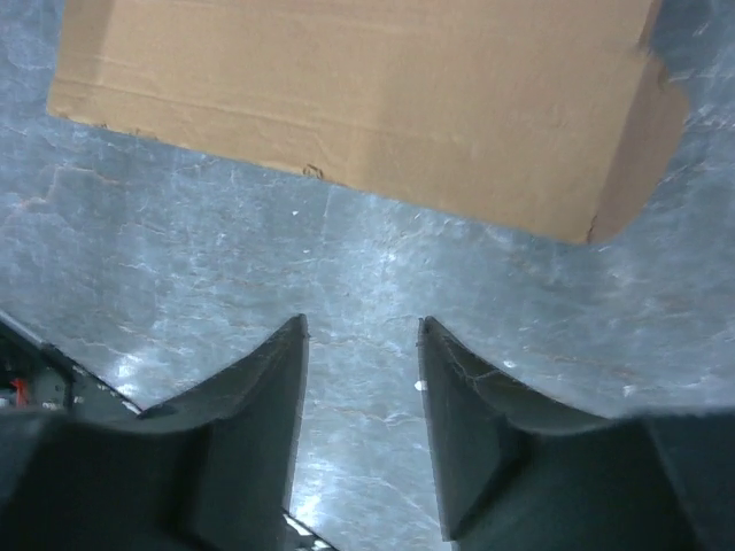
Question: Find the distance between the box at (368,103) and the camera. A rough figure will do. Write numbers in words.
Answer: six inches

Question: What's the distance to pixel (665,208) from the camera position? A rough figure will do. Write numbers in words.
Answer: eight inches

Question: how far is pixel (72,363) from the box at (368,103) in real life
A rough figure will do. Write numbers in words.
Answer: sixteen inches

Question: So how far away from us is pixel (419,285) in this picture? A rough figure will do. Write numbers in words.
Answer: ten inches

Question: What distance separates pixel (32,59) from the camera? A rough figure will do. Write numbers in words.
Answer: fifteen inches

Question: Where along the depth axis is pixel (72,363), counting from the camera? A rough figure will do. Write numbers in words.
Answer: seventeen inches

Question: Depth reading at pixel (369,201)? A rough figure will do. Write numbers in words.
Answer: eleven inches

